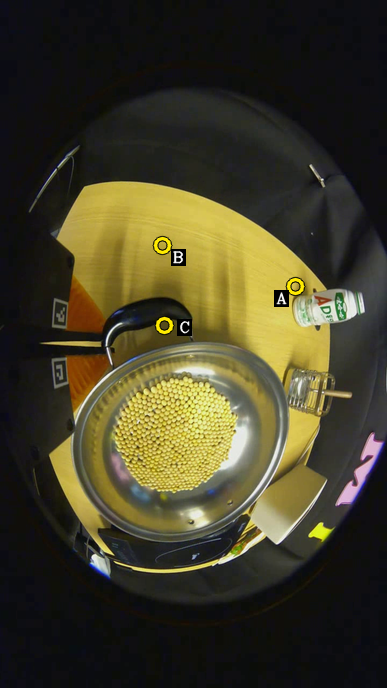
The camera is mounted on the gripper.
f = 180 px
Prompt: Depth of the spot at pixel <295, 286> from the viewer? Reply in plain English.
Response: The camera is separated from the spot at pixel <295, 286> by 29.4 cm.

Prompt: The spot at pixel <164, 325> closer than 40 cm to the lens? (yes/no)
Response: yes

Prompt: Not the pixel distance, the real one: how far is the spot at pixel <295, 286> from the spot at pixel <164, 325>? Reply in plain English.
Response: Between the spot at pixel <295, 286> and the spot at pixel <164, 325>, the distance is 32.7 cm.

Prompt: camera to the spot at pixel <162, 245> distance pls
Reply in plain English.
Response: Measured from the camera, the spot at pixel <162, 245> is 19.0 cm away.

